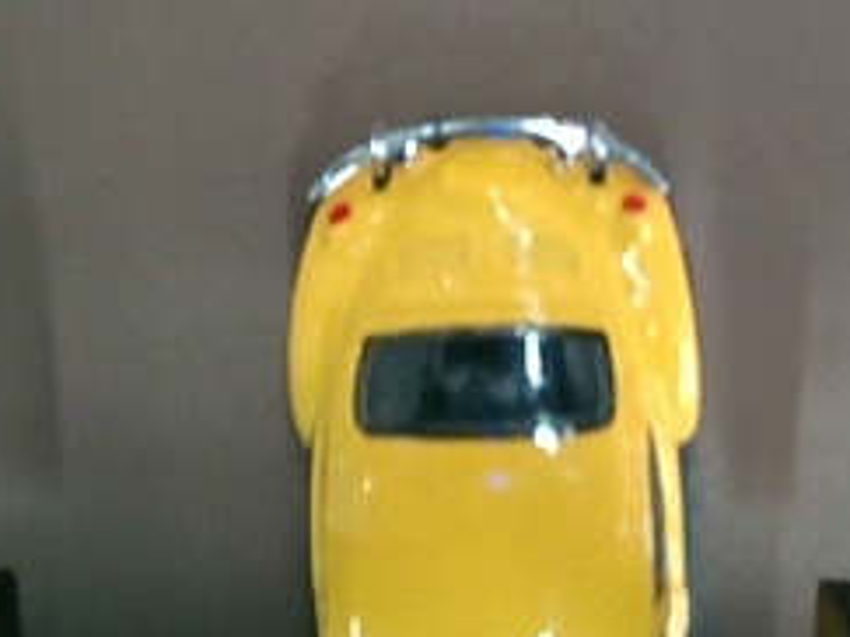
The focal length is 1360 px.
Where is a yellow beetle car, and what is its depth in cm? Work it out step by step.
Position in the image: (491, 348)
Edges: (313, 541), (684, 532)
Span in the image = sqrt((684 - 313)^2 + (541 - 532)^2) = 371 px
True span ≈ 3.8 cm
Depth = focal length * true span / span in the image = 1360 * 3.8 / 371 = 13.9 cm
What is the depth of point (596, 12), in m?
0.161
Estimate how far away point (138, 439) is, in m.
0.171
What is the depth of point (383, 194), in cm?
15.1
